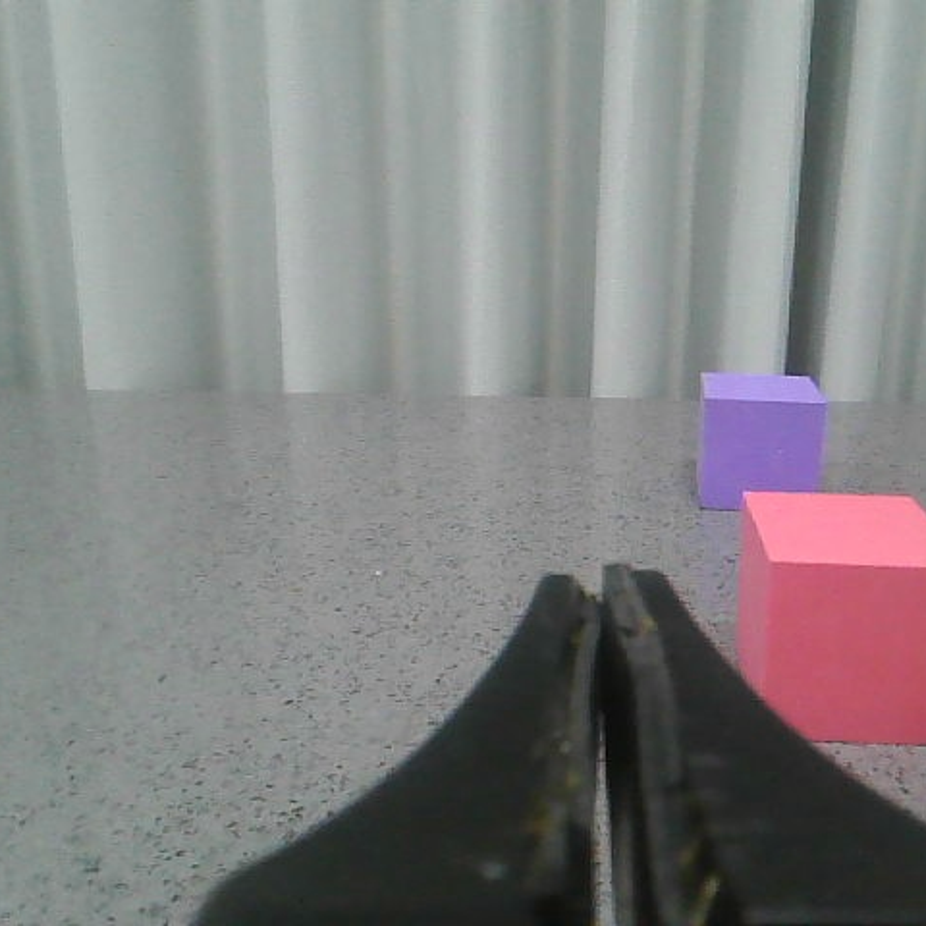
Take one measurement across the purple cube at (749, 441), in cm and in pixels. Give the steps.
Actual size ≈ 6.1 cm
Endpoints: (701, 440), (823, 444)
Size in pixels = sqrt((823 - 701)^2 + (444 - 440)^2) = 122 px
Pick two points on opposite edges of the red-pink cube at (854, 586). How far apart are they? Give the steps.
Actual size ≈ 8.1 cm
Endpoints: (849, 739), (858, 496)
Size in pixels = sqrt((858 - 849)^2 + (739 - 496)^2) = 243 px
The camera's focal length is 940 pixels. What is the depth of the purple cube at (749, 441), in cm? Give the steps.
Distance from the camera = focal length * actual size / size in pixels = 940 * 6.1 / 122 = 47.0 cm
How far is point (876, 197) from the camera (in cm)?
68.8
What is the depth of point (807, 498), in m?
0.335
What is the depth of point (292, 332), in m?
0.700
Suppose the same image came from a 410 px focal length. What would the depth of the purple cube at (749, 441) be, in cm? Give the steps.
Distance from the camera = focal length * actual size / size in pixels = 410 * 6.1 / 122 = 20.5 cm
